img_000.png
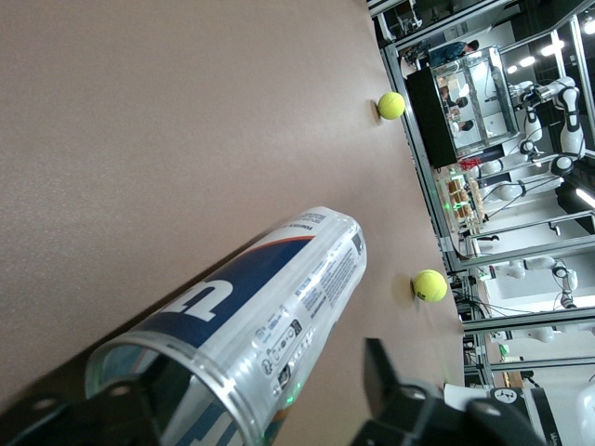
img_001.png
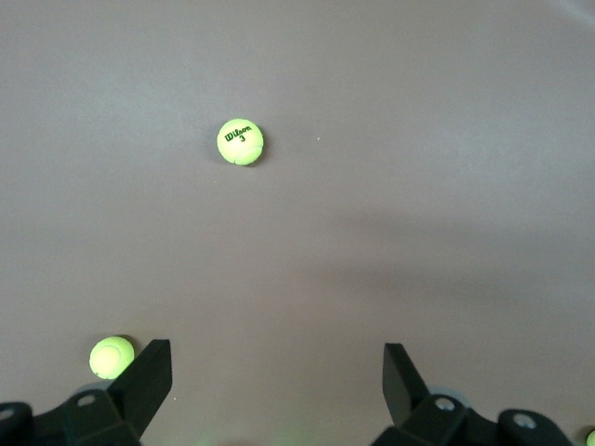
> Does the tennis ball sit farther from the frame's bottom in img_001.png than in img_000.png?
yes
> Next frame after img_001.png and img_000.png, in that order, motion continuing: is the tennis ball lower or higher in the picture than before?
lower
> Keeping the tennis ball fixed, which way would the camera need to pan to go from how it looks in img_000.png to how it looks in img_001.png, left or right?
right
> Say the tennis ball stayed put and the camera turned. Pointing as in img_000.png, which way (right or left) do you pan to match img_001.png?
right
